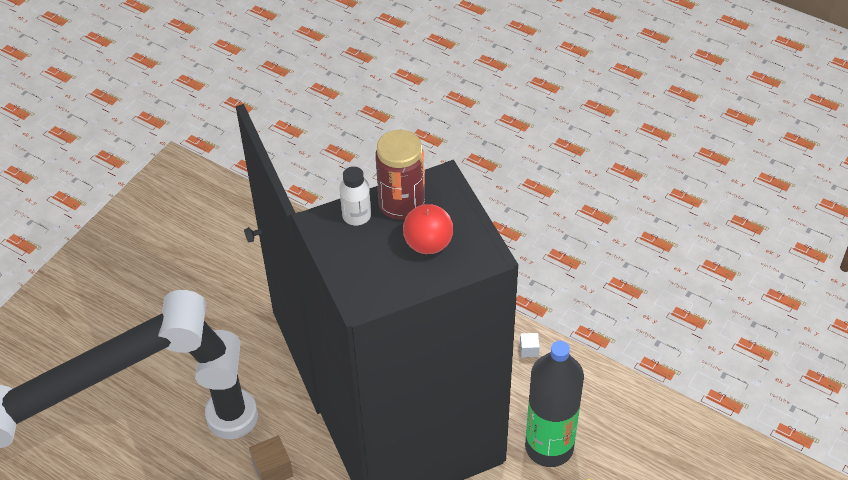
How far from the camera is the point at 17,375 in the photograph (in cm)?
248.9

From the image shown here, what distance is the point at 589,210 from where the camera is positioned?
3831 millimetres

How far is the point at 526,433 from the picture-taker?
2334mm

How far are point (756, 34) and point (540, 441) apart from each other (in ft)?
7.889

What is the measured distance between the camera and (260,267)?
2.640 meters

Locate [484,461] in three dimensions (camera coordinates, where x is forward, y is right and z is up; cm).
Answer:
(231.6, 10.6, -38.9)

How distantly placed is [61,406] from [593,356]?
39.22 inches

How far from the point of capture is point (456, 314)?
6.342ft

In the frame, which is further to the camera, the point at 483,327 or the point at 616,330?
the point at 616,330

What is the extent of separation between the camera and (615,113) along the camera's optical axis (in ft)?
13.363

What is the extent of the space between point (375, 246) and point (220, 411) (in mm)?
592

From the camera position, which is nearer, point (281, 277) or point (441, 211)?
point (441, 211)

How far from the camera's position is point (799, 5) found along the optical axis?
4329mm

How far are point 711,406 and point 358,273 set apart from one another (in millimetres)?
1764

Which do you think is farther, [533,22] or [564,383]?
[533,22]

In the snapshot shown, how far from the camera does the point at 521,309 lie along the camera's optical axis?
3.614m

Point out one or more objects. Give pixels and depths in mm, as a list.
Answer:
- bottle (355, 197): 1914 mm
- jar (400, 173): 1880 mm

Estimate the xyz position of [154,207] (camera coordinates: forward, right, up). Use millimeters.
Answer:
(2744, -560, 68)
